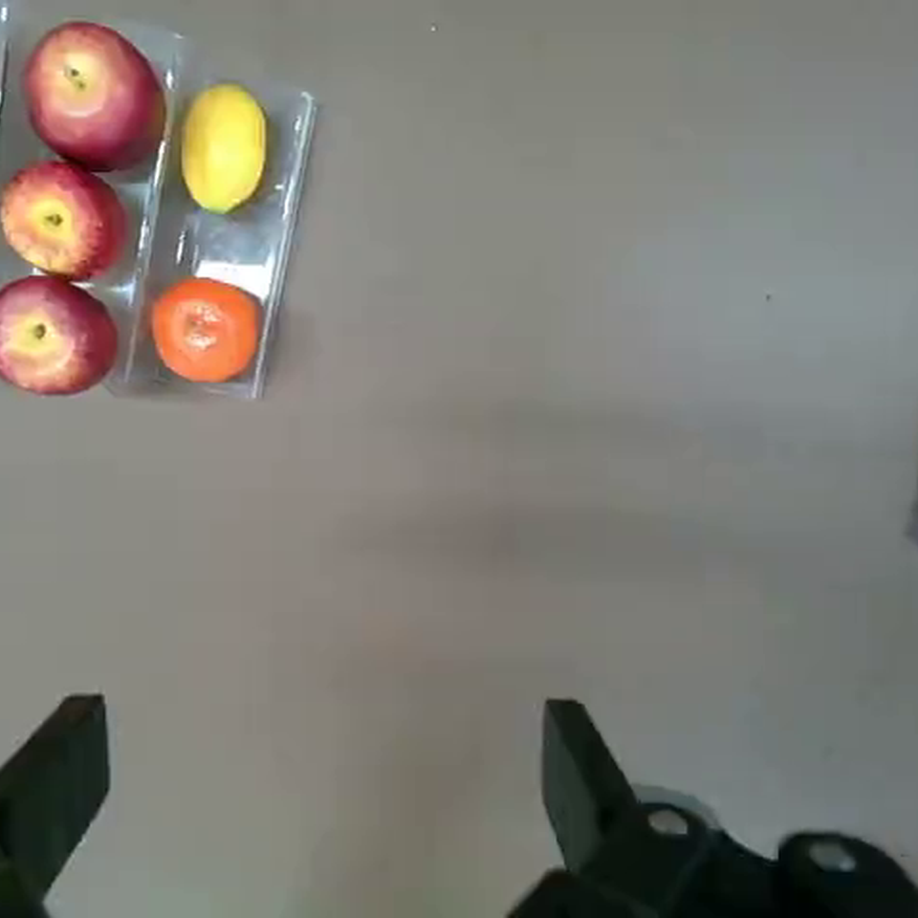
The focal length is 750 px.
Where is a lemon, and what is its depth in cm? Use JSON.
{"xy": [226, 123], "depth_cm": 49.2}
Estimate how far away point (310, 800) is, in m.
0.675
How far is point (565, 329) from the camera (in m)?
0.599
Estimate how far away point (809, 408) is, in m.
0.614
